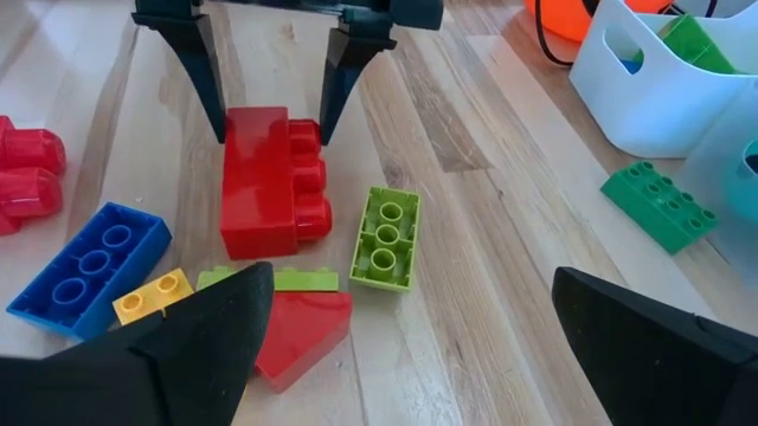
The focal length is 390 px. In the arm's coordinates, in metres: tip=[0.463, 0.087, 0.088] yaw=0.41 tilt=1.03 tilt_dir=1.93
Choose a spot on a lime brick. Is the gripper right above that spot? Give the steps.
Lime brick: pixel (387, 238)
Where the gripper would land: (381, 379)
Offset right in the image ~ 0.002 m
Offset up in the image ~ 0.071 m
Image right, in the arm's axes = (cos(yaw), sin(yaw)) = (cos(0.41), sin(0.41)) = (0.917, 0.399)
Image up, in the arm's axes = (-sin(yaw), cos(yaw)) = (-0.399, 0.917)
Move = offset right * image right + offset up * image up = 0.002 * (0.917, 0.399) + 0.071 * (-0.399, 0.917) = (-0.026, 0.066) m
New position = tip + move = (0.463, 0.087) + (-0.026, 0.066) = (0.437, 0.153) m
Distance to move = sqrt((-0.026)**2 + 0.066**2) = 0.071 m
Lined up (within 0.02 m)? 0.071 >= 0.02, so no
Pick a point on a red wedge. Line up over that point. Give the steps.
Red wedge: pixel (302, 331)
Where the gripper would land: (381, 379)
Offset right in the image ~ -0.037 m
Offset up in the image ~ 0.011 m
Image right, in the arm's axes = (cos(yaw), sin(yaw)) = (cos(0.41), sin(0.41)) = (0.917, 0.399)
Image up, in the arm's axes = (-sin(yaw), cos(yaw)) = (-0.399, 0.917)
Move = offset right * image right + offset up * image up = -0.037 * (0.917, 0.399) + 0.011 * (-0.399, 0.917) = (-0.038, -0.005) m
New position = tip + move = (0.463, 0.087) + (-0.038, -0.005) = (0.425, 0.082) m
Distance to move = sqrt((-0.038)**2 + (-0.005)**2) = 0.038 m
Already lined up (within 0.02 m)? 0.038 >= 0.02, so no
